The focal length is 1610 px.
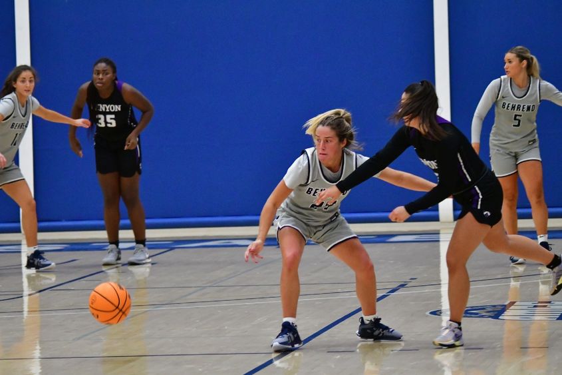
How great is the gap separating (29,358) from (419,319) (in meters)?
2.70

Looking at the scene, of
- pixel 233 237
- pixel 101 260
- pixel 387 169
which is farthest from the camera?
pixel 233 237

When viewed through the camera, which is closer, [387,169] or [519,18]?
[387,169]

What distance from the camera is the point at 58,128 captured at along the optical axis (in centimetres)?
2347

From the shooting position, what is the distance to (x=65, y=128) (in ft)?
76.9

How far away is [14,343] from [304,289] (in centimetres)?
376

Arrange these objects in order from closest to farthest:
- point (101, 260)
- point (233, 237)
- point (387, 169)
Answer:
point (387, 169) → point (101, 260) → point (233, 237)

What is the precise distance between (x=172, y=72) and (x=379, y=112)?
302 centimetres

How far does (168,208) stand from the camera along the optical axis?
23.4 metres

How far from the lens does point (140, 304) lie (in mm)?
12546

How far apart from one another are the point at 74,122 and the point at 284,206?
667 centimetres

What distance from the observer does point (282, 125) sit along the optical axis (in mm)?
22825

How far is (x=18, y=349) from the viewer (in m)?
9.80

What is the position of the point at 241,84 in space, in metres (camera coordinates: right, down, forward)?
(-0.57, -1.46, 22.92)

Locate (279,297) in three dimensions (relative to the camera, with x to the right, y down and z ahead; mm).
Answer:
(-10, 854, 12554)

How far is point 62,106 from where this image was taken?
2337cm

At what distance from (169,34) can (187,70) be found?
0.58 m

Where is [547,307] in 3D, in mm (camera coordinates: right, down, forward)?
(1787, 804, 10842)

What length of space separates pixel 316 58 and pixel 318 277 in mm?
8534

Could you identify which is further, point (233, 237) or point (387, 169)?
point (233, 237)

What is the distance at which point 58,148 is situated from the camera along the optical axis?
23.5m

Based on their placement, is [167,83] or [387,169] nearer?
[387,169]

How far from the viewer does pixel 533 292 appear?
11.9 metres
